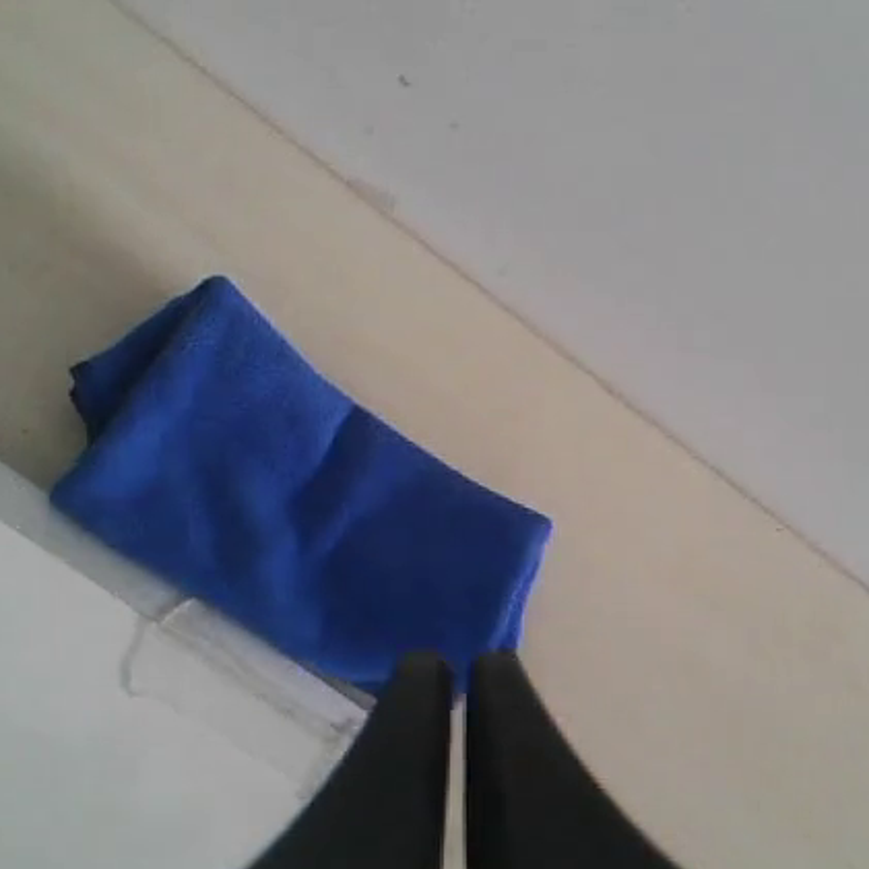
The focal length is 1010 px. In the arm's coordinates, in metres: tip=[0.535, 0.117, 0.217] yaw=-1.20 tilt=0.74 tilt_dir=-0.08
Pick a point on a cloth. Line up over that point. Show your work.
Cloth: pixel (304, 506)
Spot straight below the gripper: (190, 745)
Offset right in the image ≈ 0.024 m
Offset up in the image ≈ 0.072 m
Image right, in the arm's axes = (cos(yaw), sin(yaw)) = (cos(-1.20), sin(-1.20)) = (0.362, -0.932)
Image up, in the arm's axes = (-sin(yaw), cos(yaw)) = (0.932, 0.362)
Move = offset right · image right + offset up · image up = 0.024 · (0.362, -0.932) + 0.072 · (0.932, 0.362) = (0.076, 0.004) m
Target = tip + move = (0.535, 0.117) + (0.076, 0.004) = (0.611, 0.121) m
Length of the move = √(0.076² + 0.004²) = 0.076 m
Already lined up (within 0.02 m)? 0.076 ≥ 0.02, so no
